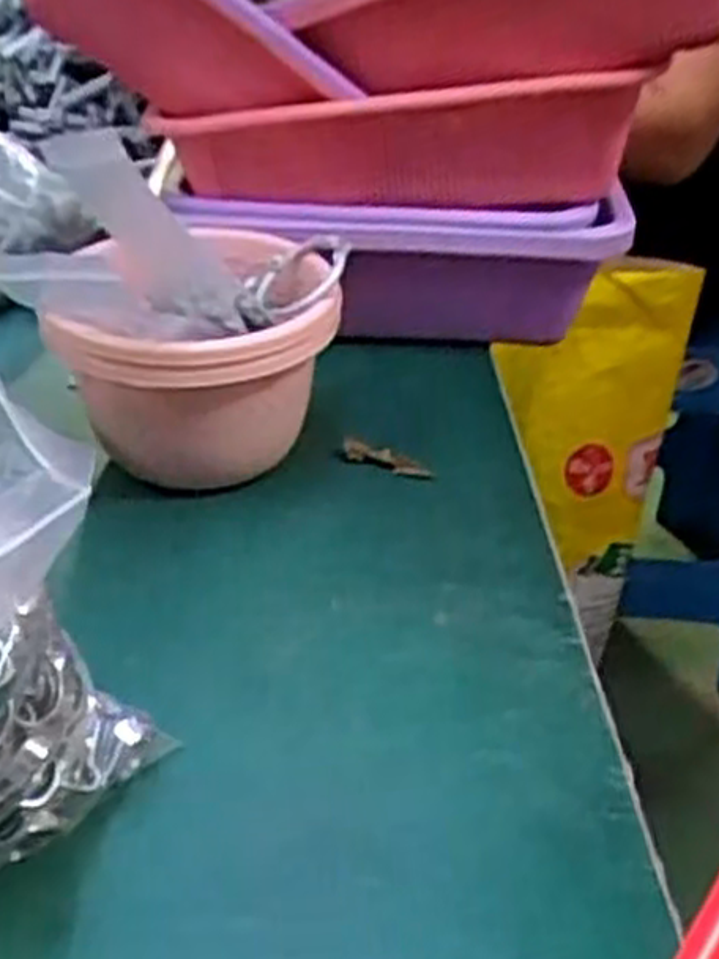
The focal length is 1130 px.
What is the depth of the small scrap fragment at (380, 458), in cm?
59.1
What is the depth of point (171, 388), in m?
0.519
